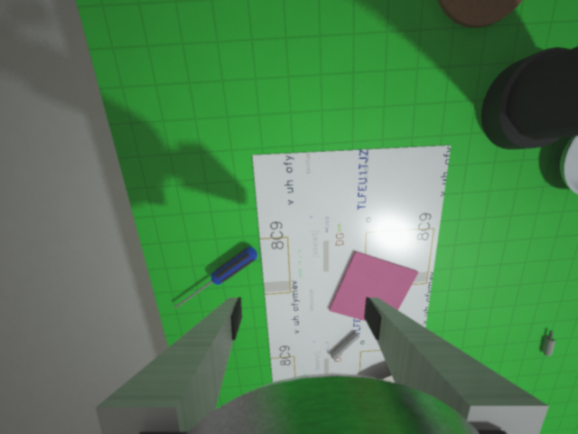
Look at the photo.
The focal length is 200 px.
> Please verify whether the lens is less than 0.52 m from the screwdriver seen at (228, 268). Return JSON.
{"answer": true}
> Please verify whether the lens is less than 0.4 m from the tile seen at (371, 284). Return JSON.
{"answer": true}
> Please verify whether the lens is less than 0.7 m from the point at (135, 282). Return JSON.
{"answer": false}
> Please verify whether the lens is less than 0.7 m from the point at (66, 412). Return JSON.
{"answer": false}
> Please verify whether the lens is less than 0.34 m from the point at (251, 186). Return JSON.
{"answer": true}
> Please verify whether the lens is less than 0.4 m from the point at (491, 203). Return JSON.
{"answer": true}
